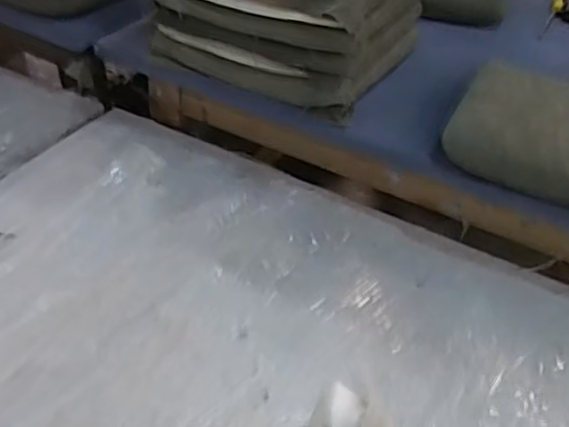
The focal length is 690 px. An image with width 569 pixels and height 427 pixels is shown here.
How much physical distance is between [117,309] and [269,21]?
58.0 cm

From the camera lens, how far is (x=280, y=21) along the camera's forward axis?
123.2 centimetres

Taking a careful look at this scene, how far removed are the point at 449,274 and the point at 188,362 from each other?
46.9 cm

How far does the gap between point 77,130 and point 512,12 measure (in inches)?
43.26

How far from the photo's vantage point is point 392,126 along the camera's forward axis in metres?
1.28

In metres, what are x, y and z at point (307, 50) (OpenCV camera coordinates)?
(0.042, -0.292, 1.226)

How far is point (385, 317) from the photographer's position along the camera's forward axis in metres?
1.11

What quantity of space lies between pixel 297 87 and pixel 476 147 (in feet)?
1.13

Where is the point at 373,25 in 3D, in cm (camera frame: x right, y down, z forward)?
(16.2, -34.3, 125.2)

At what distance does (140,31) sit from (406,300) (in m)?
0.79

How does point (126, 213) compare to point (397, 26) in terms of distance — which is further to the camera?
point (397, 26)

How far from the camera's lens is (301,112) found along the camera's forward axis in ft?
4.35

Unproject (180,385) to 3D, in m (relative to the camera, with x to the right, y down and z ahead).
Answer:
(-0.146, 0.241, 0.970)

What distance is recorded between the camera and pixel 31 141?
4.514 feet

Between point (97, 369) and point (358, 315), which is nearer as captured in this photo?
point (97, 369)

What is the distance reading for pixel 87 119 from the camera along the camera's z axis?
1.47m

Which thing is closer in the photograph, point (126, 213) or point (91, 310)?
point (91, 310)

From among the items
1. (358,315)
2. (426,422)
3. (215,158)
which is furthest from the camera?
(215,158)

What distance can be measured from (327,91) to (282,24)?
5.71 inches

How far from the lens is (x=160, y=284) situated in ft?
3.60

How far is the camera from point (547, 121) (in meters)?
1.24

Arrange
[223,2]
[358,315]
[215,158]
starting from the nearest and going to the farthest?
[358,315] < [223,2] < [215,158]

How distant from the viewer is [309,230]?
1245 millimetres
